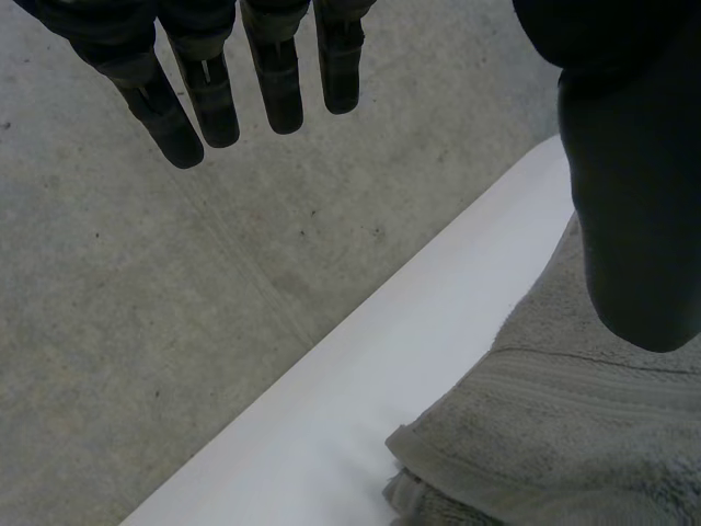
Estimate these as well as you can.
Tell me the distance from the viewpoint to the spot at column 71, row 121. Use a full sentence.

Relative to the camera, the spot at column 71, row 121 sits at a depth of 0.569 m.

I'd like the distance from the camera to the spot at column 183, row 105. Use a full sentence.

Judging by eye, the spot at column 183, row 105 is 0.630 m from the camera.

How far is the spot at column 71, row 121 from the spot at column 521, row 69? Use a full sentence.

From the spot at column 71, row 121 to the spot at column 521, row 69 it is 0.853 m.

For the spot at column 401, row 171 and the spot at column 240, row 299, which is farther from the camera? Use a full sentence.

Between the spot at column 240, row 299 and the spot at column 401, row 171, the one that lies farther from the camera is the spot at column 401, row 171.

